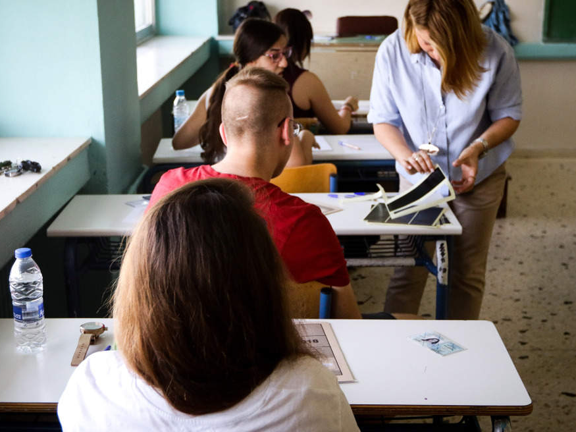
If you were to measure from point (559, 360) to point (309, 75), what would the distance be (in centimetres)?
171

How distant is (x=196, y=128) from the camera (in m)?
3.13

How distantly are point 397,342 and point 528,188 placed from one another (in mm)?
4082

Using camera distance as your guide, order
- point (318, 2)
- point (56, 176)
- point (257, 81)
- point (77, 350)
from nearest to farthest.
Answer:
point (77, 350)
point (257, 81)
point (56, 176)
point (318, 2)

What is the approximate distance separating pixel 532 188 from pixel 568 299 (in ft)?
6.75

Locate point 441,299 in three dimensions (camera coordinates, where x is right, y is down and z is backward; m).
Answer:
(0.50, 0.28, -2.39)

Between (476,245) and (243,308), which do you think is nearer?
(243,308)

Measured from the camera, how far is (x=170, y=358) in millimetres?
900

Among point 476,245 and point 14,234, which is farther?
point 476,245

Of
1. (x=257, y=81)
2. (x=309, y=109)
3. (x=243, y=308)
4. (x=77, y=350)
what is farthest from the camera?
(x=309, y=109)

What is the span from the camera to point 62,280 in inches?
107

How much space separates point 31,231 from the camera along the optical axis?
2149 mm

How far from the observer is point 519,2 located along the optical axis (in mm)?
6129

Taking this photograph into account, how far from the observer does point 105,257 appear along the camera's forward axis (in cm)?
251

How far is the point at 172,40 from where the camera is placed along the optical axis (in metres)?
5.70

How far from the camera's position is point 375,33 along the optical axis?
19.4ft

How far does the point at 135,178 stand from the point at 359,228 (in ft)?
4.12

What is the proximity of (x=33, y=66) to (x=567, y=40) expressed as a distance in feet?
16.3

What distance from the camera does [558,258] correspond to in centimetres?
397

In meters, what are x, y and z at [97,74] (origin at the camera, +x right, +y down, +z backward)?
(-0.66, -0.49, -2.53)

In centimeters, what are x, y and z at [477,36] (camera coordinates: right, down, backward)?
(62, -59, -239)

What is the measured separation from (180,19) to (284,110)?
176 inches

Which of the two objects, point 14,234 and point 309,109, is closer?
point 14,234
